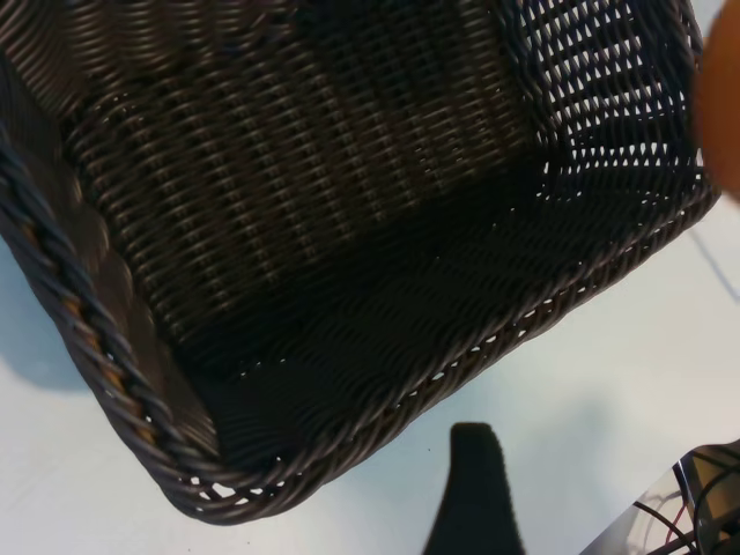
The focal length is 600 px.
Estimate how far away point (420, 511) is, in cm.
30.0
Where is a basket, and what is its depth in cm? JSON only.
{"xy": [555, 295], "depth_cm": 22.8}
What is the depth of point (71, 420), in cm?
21.7
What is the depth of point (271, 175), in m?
0.24
